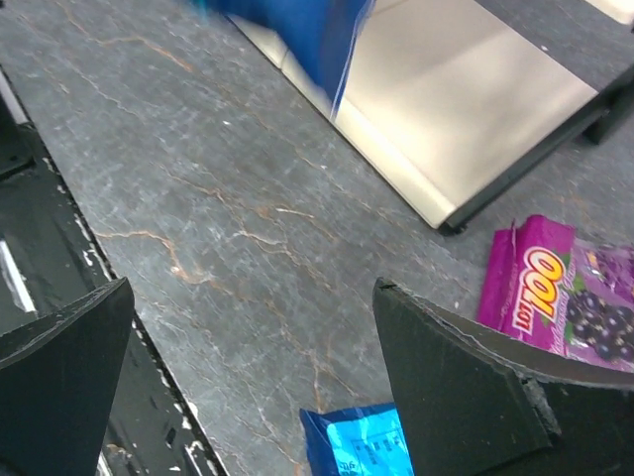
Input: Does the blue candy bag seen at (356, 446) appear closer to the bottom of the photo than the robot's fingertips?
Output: Yes.
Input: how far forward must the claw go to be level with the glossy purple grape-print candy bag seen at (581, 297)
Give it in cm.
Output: 8.3 cm.
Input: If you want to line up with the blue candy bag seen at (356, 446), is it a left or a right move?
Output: Right, as far as I can tell.
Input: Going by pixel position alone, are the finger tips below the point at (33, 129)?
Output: Yes.
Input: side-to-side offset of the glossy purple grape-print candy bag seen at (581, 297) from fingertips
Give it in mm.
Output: 241 mm right, approximately.
